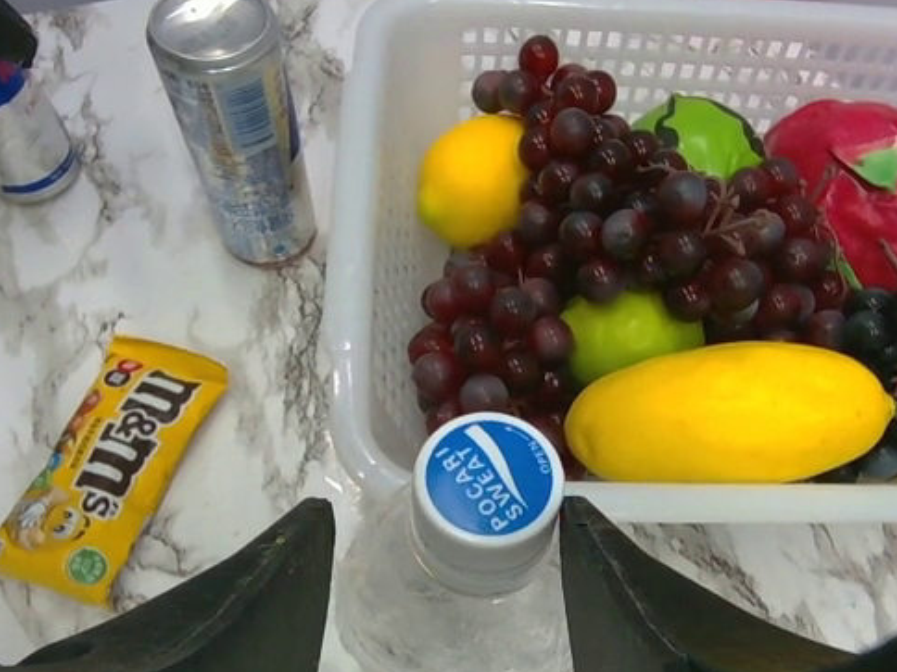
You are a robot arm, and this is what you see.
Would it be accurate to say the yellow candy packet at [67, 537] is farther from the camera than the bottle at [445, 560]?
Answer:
yes
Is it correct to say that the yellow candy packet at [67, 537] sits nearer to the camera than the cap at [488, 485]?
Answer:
no
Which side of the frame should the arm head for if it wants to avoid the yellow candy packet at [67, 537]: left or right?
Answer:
right
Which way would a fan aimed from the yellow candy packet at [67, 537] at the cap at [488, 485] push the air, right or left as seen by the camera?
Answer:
right
